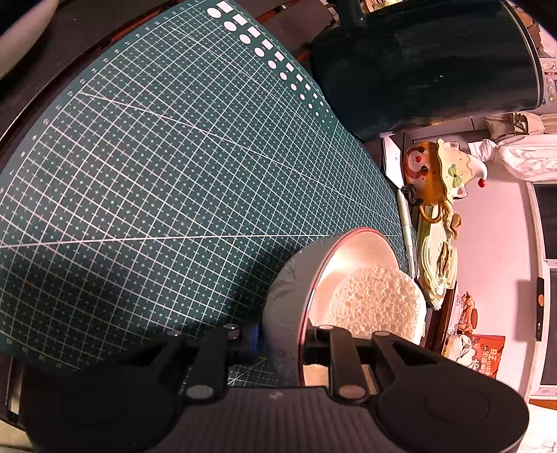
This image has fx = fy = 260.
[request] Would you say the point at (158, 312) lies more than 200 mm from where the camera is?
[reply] No.
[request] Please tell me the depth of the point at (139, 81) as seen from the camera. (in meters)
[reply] Approximately 0.103 m.
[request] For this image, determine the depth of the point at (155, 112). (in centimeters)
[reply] Approximately 11.3 cm.
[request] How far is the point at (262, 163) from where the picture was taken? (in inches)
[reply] The depth is 6.6 in.
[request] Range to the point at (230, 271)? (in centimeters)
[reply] 15.2 cm from the camera.
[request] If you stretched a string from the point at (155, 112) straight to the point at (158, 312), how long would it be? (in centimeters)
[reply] roughly 10.9 cm
